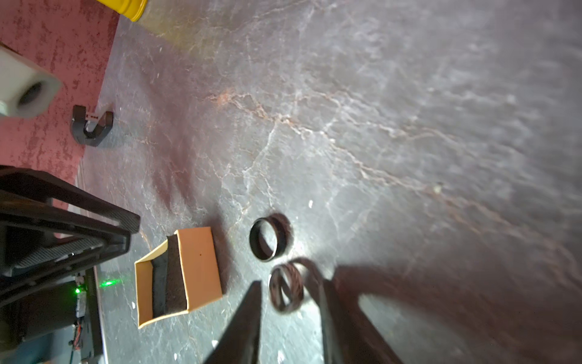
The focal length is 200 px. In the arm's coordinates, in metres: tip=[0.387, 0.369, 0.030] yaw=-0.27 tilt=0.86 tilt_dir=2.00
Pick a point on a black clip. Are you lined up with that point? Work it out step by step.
Black clip: pixel (91, 126)
Where the gripper would land if lowered vertically: (294, 291)
Error right in the image ~ -0.400 m
Error up in the image ~ 0.164 m
Image right, in the arm's axes = (cos(yaw), sin(yaw)) = (cos(-0.27), sin(-0.27)) = (0.964, -0.267)
Image up, in the arm's axes = (-sin(yaw), cos(yaw)) = (0.267, 0.964)
Move = error right * image right + error up * image up = -0.400 * (0.964, -0.267) + 0.164 * (0.267, 0.964) = (-0.342, 0.265) m
New position = tip + move = (0.387, 0.369) + (-0.342, 0.265) = (0.045, 0.634) m
Distance to move = sqrt((-0.342)**2 + 0.265**2) = 0.433 m
Lined up (within 0.02 m)? 0.433 >= 0.02, so no
